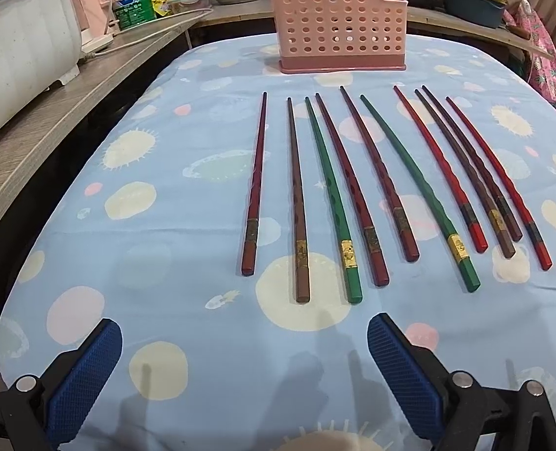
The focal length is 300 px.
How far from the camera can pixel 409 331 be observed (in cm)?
14.5

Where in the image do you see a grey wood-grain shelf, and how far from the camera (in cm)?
(11, 167), 18.9 cm

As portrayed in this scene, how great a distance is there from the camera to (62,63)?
0.305m

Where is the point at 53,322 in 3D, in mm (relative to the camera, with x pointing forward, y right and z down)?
(158, -153, 68)

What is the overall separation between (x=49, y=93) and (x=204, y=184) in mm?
340

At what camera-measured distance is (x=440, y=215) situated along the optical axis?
0.623 ft

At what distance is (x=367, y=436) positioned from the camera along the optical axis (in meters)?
0.112

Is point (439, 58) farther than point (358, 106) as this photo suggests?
Yes

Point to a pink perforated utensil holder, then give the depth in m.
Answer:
(335, 27), 0.328 m

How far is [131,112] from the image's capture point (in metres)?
0.355

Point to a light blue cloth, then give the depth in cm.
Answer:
(192, 304), 16.6 cm

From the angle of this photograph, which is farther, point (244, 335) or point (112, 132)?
point (112, 132)

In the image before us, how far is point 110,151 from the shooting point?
29.3cm

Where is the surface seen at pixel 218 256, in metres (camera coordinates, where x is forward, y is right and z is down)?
(0.189, -0.038, 0.020)

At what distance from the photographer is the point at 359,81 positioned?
34.1 centimetres

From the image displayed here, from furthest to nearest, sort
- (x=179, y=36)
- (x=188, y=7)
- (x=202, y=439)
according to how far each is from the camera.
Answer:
(x=188, y=7) → (x=179, y=36) → (x=202, y=439)

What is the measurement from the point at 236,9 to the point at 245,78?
1.710 ft

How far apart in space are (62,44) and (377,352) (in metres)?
0.489

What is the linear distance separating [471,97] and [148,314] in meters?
0.426

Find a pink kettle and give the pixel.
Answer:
(97,0)

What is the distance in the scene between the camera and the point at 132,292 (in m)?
0.174
